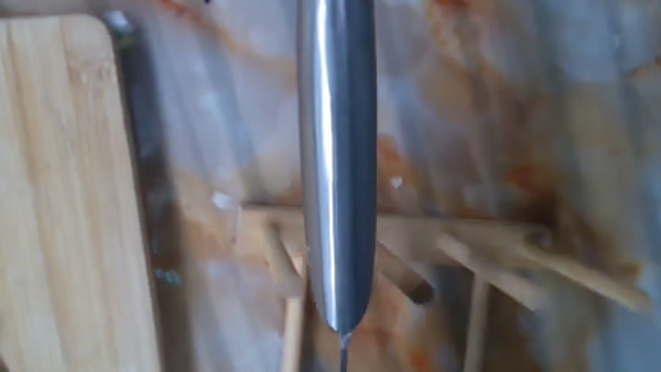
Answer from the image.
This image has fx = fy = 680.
Prompt: The knife at column 333, row 135 — depth, in cm? Number only.
Response: 14.2

Prompt: The surface at column 470, row 336 and the surface at column 328, row 38: which of them is farther from the lens?
Response: surface at column 470, row 336

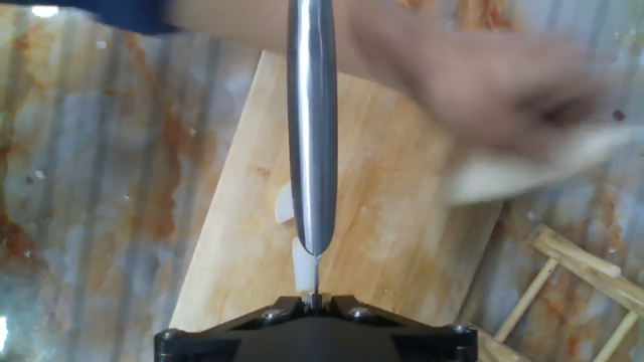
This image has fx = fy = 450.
Prompt: The knife at column 313, row 120 — depth, in cm? Number only.
Response: 14.3

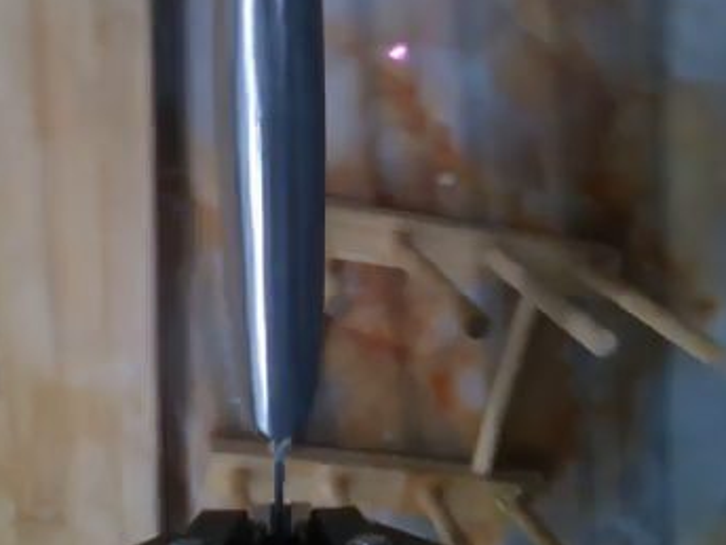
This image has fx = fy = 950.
Prompt: The surface at column 39, row 279 — depth, in cm? Number only.
Response: 34.7

